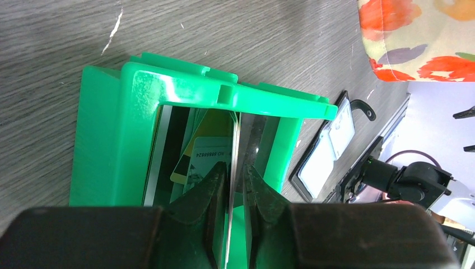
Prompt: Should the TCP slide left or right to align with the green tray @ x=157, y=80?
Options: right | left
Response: left

